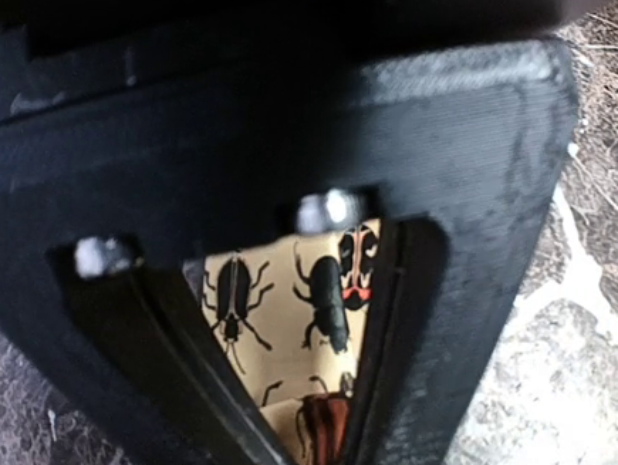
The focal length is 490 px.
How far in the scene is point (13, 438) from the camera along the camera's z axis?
0.10 meters

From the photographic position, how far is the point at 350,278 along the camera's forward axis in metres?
0.12

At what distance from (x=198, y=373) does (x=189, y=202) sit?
31mm

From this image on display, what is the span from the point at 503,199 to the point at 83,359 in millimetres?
44

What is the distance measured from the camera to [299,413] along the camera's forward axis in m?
0.10

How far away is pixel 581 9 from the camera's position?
0.03 metres

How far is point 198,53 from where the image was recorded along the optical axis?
3.6 centimetres

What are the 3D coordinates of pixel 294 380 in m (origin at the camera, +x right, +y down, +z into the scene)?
(-0.003, 0.033, 0.107)

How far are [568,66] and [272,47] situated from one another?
2.6 centimetres

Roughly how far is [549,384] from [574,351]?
0.041 ft

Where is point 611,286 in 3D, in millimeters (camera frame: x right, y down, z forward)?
(88, 17, 123)

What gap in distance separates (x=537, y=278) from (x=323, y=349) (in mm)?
65

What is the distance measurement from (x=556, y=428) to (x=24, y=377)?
0.451 ft

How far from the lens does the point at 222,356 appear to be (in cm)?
7.3

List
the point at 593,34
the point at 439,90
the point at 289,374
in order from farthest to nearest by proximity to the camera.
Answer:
the point at 593,34 → the point at 289,374 → the point at 439,90

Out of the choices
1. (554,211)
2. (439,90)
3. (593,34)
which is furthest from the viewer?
(593,34)

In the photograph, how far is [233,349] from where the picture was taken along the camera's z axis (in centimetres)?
11.2

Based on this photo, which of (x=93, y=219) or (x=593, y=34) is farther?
(x=593, y=34)

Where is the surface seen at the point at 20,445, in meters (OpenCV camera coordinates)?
(-0.074, 0.056, 0.103)

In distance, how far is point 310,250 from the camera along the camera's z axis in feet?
0.40

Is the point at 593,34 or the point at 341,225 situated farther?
the point at 593,34

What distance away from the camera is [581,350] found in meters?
0.11

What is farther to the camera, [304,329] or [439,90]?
[304,329]
